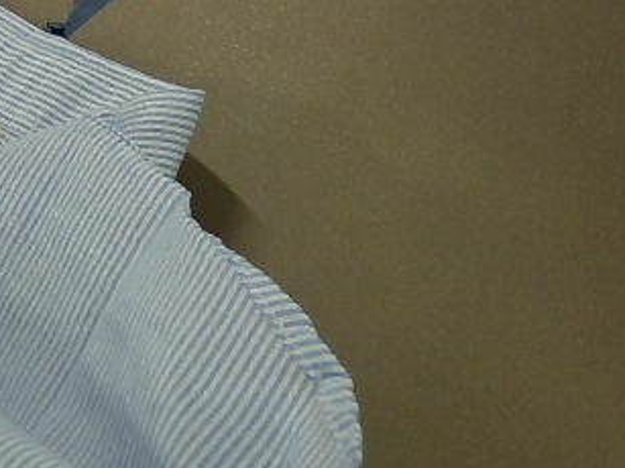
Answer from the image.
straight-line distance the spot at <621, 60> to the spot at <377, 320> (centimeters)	11
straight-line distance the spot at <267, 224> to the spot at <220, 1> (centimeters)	8
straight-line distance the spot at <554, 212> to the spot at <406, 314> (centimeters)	5
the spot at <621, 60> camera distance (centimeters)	29
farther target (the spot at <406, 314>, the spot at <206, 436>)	spot at <406, 314>
